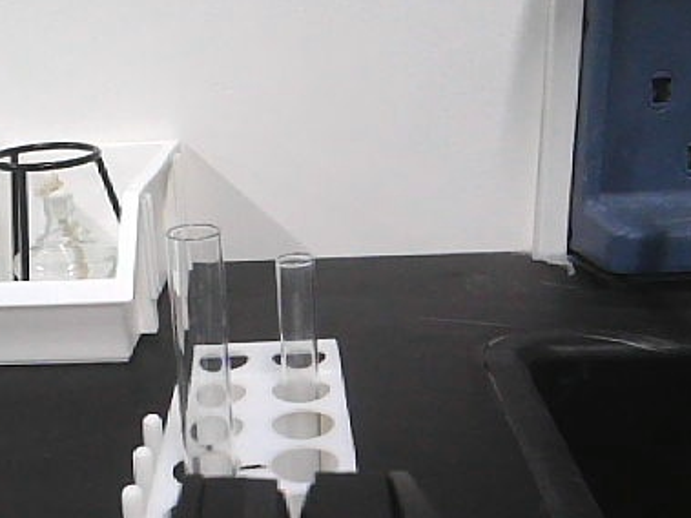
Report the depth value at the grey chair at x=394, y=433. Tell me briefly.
I can't find the grey chair in this picture.
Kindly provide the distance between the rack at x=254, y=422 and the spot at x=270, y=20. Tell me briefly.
The distance from the rack at x=254, y=422 to the spot at x=270, y=20 is 49.1cm.
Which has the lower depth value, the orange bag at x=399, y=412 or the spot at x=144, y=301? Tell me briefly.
No orange bag in view, so I can't say.
